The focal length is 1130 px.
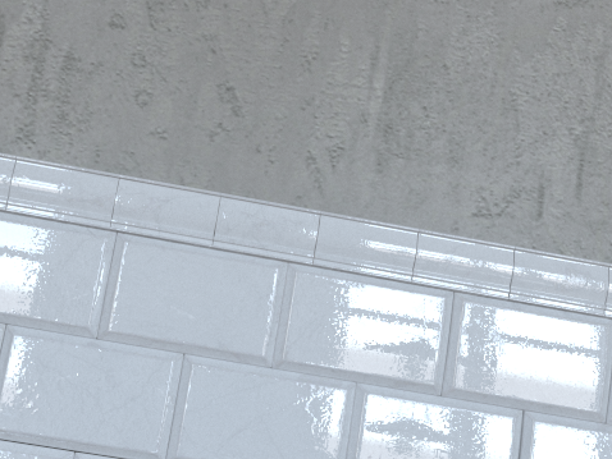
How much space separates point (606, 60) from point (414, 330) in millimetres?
429

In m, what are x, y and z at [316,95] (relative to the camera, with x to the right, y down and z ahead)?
(0.01, -0.16, 1.33)

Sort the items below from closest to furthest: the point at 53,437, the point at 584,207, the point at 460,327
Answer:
the point at 53,437 < the point at 460,327 < the point at 584,207

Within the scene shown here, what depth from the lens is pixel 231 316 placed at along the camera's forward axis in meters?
1.23

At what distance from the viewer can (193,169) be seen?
1298mm

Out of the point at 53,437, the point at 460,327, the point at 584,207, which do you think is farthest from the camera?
the point at 584,207

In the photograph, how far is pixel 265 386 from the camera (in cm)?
122

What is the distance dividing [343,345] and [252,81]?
13.0 inches

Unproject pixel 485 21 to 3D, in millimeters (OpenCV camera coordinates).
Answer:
(219, -254, 1382)

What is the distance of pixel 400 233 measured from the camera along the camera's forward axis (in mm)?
1275

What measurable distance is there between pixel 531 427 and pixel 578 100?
405 mm

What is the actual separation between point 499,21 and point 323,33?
22 cm

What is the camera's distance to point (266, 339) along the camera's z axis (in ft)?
4.04

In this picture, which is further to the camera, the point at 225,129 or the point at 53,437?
the point at 225,129

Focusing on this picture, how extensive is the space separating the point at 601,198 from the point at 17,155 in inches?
27.0

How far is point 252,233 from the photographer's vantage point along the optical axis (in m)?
1.25

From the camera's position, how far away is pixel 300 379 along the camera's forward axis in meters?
1.23

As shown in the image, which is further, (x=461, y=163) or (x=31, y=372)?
(x=461, y=163)

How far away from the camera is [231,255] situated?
4.09 ft

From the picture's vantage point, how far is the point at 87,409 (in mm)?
1191

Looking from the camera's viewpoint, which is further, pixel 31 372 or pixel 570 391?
pixel 570 391

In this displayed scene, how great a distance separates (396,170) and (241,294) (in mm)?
245

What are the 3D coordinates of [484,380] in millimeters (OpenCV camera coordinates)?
(198, 167, 1258)
